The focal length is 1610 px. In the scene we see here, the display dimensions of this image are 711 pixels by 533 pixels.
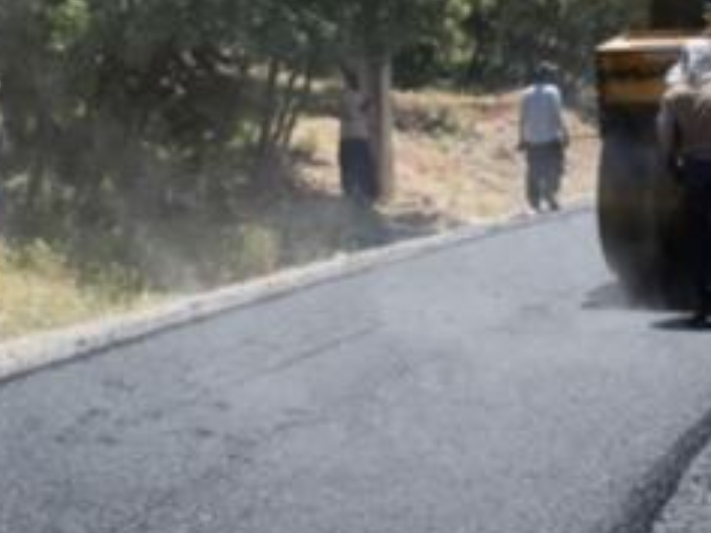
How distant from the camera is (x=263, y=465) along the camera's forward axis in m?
6.65

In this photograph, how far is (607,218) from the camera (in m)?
10.6

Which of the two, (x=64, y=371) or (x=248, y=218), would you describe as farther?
(x=248, y=218)

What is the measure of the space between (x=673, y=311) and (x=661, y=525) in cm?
439

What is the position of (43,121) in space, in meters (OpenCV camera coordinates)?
(-3.26, -1.54, 17.38)

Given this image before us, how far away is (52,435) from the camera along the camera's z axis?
7.28 m

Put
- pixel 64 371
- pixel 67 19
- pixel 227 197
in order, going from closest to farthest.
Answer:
pixel 64 371 → pixel 67 19 → pixel 227 197

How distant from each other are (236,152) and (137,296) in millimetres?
5967

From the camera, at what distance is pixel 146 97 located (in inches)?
727

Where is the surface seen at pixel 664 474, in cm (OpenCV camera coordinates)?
(118, 80, 616)

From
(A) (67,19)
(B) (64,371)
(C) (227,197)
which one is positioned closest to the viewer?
(B) (64,371)

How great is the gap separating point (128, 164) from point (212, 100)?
1596mm

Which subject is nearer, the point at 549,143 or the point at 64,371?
the point at 64,371

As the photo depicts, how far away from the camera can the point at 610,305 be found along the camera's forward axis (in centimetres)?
1023

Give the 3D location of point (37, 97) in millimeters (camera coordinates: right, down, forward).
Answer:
(-3299, -1775, 17218)

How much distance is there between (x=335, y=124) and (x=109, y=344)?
15.2 metres

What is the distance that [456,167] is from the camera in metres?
22.5

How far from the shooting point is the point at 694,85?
9.51 metres

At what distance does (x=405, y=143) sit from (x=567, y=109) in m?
6.73

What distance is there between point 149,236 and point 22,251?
5.79ft

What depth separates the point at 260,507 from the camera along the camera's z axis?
19.9 feet

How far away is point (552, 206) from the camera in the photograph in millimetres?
17933

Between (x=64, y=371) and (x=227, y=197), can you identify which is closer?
(x=64, y=371)
